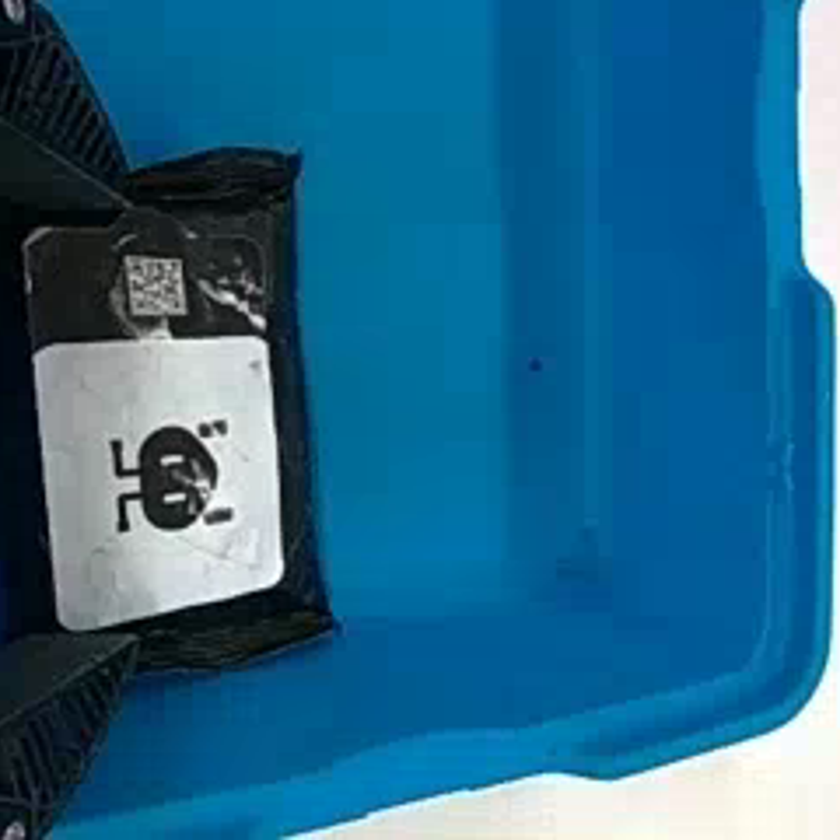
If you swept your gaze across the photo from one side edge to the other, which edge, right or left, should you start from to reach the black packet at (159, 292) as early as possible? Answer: left
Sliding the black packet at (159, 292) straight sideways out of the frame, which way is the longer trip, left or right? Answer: right
